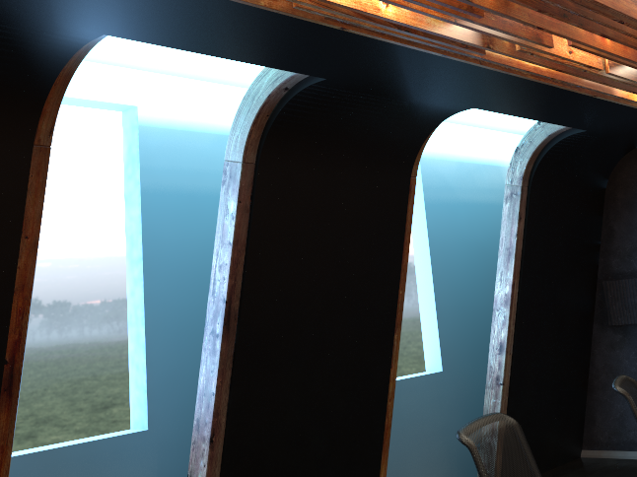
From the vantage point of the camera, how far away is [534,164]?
7781mm

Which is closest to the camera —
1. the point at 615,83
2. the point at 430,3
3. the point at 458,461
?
the point at 430,3

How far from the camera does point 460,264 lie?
8.95 meters

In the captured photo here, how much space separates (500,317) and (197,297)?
9.52ft

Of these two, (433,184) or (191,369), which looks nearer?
(191,369)

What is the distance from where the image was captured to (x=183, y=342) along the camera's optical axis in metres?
6.41

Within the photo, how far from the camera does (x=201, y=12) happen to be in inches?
149

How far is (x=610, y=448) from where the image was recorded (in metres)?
8.96

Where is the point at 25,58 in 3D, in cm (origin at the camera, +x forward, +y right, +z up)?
(407, -137, 84)

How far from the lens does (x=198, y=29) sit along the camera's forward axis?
4.00 meters

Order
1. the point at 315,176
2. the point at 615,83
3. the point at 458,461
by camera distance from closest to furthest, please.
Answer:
the point at 615,83
the point at 315,176
the point at 458,461

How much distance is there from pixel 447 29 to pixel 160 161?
303 cm

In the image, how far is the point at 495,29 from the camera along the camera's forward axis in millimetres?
3930

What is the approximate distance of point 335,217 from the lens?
603 centimetres

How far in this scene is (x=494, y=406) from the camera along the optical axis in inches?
315

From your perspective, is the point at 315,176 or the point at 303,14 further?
the point at 315,176

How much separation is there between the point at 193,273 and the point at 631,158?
479cm

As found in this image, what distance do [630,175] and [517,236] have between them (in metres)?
1.80

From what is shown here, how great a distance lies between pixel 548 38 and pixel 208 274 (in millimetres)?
3334

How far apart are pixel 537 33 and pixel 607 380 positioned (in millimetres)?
5680

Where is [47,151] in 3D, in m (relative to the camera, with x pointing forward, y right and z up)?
(4.49, -1.37, 0.45)

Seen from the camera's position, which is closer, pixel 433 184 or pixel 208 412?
pixel 208 412

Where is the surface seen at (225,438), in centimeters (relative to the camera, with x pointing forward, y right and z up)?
(564, -56, -121)
